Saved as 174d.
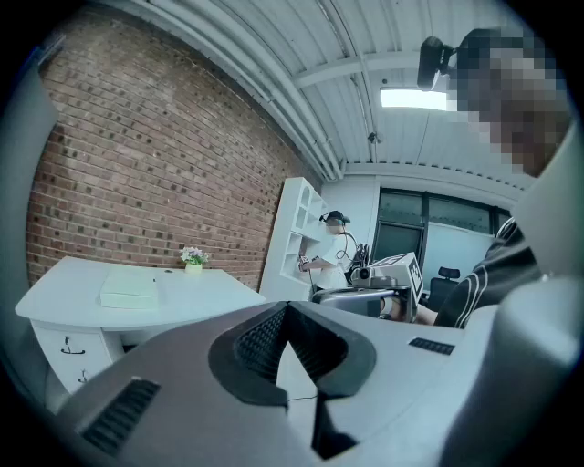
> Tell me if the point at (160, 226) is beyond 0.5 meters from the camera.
yes
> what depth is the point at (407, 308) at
0.13 meters
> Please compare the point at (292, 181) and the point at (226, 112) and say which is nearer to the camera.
the point at (226, 112)
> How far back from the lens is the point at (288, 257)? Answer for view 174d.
1.58 meters
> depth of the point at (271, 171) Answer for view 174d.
1.57 meters
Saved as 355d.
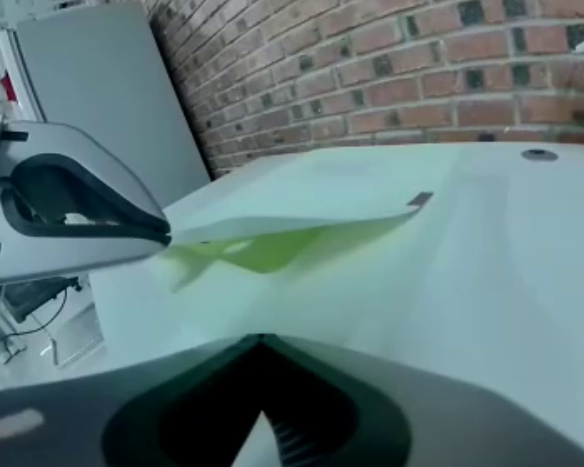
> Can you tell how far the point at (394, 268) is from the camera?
0.22 meters
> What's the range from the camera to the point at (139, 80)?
0.74 meters
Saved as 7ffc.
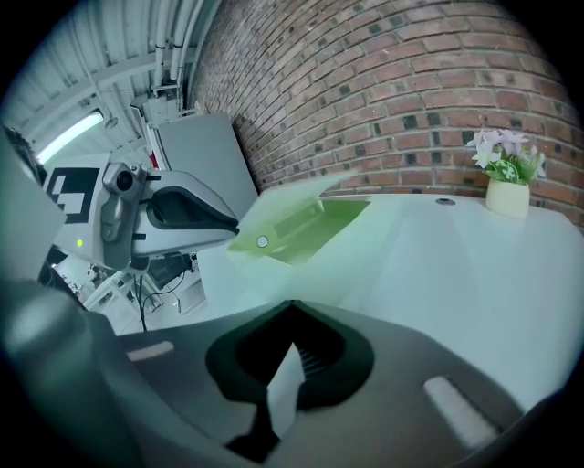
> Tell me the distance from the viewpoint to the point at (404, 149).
0.33 meters
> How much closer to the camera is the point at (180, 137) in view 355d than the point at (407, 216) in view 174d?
1.17 meters
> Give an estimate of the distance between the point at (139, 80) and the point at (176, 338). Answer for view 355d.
0.97 meters
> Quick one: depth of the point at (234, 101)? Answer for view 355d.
0.78 meters
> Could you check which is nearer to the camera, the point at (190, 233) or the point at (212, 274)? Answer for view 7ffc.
the point at (190, 233)
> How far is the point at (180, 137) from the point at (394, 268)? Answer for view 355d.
0.96 meters
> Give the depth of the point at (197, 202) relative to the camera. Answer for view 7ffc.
0.12 meters
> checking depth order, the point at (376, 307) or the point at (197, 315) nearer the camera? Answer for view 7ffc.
the point at (376, 307)
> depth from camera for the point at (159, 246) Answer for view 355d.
0.12 meters
